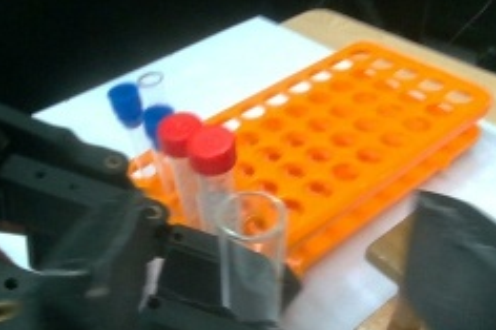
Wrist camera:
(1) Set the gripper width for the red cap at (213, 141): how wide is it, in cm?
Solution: About 1.9 centimeters
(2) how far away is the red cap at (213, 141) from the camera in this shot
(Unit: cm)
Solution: About 18.5 centimeters
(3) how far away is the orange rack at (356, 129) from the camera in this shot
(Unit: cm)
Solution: About 30.1 centimeters
